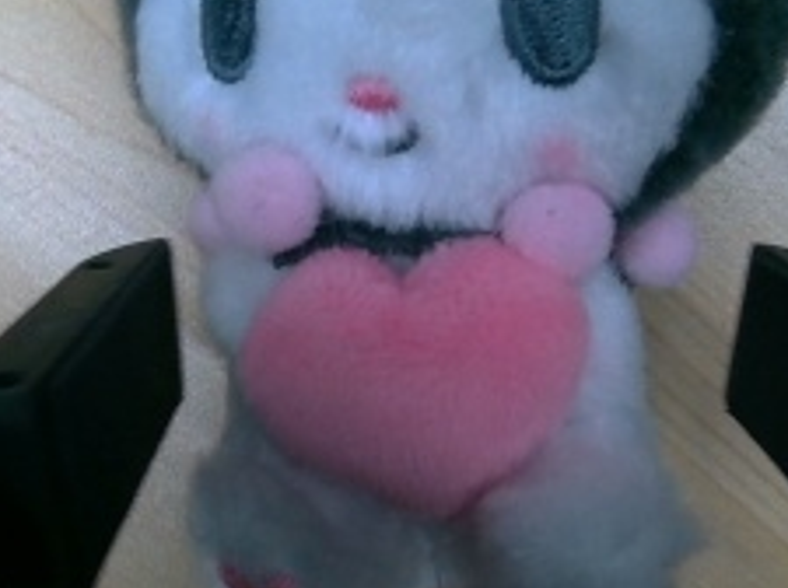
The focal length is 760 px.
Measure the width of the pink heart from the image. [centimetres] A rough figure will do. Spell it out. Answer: three centimetres
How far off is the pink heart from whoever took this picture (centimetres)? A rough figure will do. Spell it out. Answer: seven centimetres
